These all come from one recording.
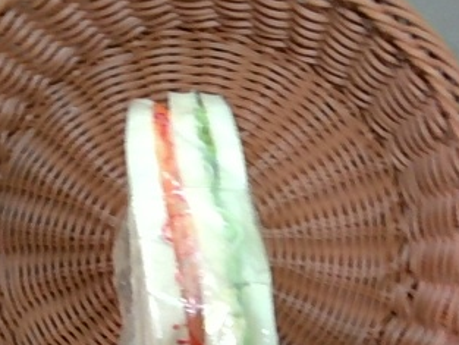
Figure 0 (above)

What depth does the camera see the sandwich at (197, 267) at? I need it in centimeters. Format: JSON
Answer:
{"value_cm": 20.9}
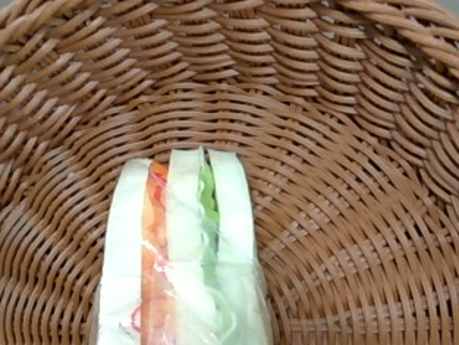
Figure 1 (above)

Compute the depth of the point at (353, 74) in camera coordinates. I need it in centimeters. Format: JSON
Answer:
{"value_cm": 22.1}
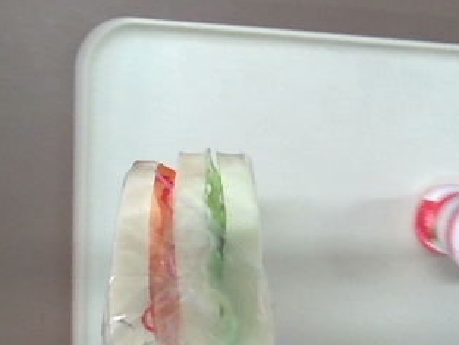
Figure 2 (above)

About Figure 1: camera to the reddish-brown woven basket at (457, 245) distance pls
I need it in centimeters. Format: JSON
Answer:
{"value_cm": 21.9}
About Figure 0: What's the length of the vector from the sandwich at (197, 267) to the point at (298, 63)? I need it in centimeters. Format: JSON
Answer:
{"value_cm": 13.3}
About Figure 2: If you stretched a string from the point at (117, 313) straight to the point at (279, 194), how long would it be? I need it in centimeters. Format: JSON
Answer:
{"value_cm": 23.4}
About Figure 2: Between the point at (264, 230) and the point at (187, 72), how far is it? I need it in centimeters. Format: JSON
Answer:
{"value_cm": 11.7}
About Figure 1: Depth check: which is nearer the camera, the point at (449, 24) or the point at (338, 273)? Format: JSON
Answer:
{"value": "point at (449, 24)"}
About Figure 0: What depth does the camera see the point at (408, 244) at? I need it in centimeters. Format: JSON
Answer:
{"value_cm": 28.6}
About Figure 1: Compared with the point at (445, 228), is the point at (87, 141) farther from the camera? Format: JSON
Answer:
{"value": true}
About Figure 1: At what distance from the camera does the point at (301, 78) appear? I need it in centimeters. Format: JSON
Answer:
{"value_cm": 23.6}
